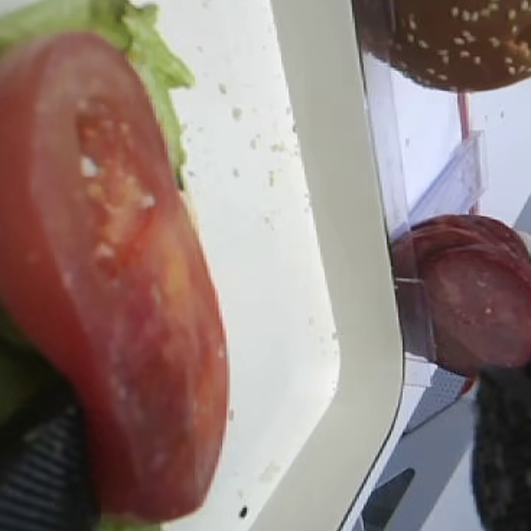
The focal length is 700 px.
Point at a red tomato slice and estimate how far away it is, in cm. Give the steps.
Position in the image: (91, 248)
Opposite edges: (20, 45), (183, 514)
Span in pixels = √((183 − 20)² + (514 − 45)²) = 497 px
Real span ≈ 8.2 cm
Distance = focal length × real span ÷ span in pixels = 700 × 8.2 ÷ 497 = 11.5 cm
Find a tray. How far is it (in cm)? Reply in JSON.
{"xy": [296, 349], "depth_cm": 25.2}
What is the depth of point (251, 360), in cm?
22.7
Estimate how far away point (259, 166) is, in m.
0.223
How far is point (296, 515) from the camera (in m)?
0.239
